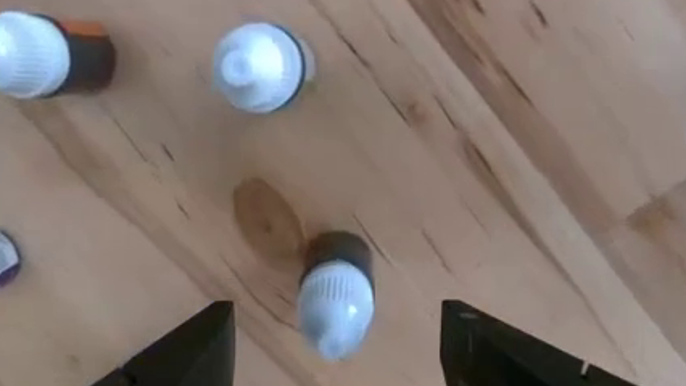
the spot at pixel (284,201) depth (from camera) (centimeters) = 14.5
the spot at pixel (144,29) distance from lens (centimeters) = 13.5
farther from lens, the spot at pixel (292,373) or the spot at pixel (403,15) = spot at pixel (292,373)
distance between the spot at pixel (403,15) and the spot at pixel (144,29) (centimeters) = 6.7
